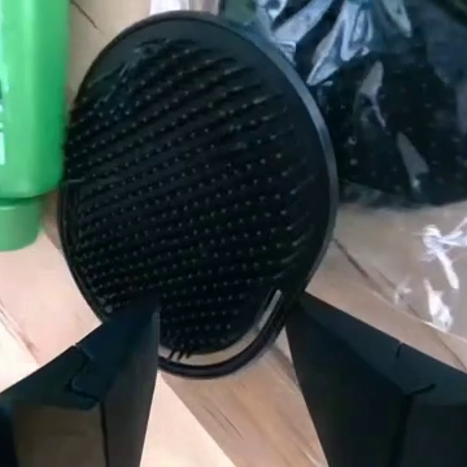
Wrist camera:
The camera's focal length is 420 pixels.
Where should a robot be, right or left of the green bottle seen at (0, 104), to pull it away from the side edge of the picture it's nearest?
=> right
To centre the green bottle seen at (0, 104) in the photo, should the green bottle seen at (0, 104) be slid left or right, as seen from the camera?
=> right
